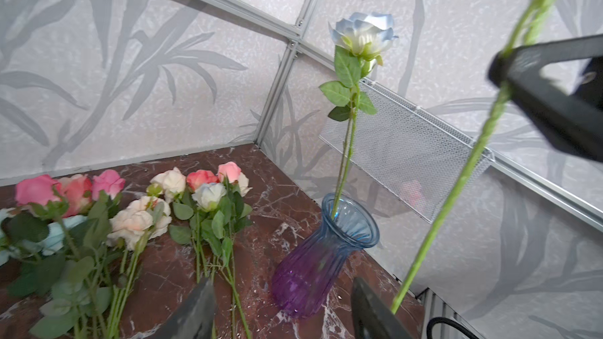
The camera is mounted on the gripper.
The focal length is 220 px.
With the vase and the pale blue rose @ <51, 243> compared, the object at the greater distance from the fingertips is the pale blue rose.
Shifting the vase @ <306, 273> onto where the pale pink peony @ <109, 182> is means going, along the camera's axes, 0.354 metres left, 0.145 metres up and 0.015 metres forward.
